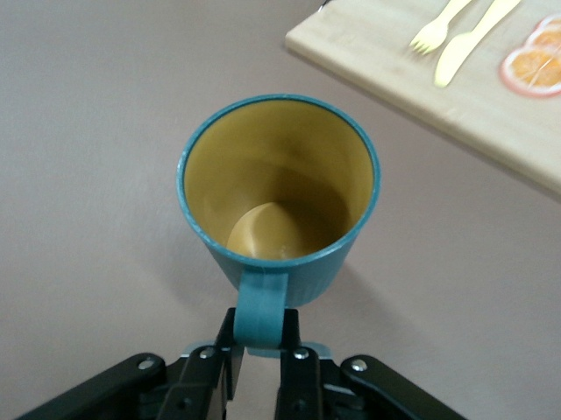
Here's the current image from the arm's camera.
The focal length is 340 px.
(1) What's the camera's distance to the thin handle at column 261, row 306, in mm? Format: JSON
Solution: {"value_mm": 124}
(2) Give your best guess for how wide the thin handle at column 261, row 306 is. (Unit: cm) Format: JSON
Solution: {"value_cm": 2}
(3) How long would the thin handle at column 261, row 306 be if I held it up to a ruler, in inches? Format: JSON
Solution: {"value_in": 1}
